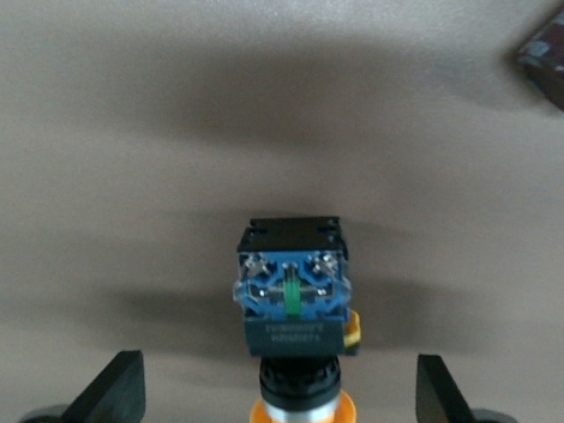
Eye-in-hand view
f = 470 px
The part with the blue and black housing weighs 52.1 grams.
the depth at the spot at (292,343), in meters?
0.152
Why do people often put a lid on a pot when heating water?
A lid traps heat and steam, so the water boils sooner.
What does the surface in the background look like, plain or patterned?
It is a plain greyish surface with soft, blurry shadows across it.
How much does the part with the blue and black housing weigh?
52.1 grams
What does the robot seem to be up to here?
It seems to be lining up to pick up the part between its fingers.
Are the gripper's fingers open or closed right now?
The gripper is open, with its two fingers spread well apart.
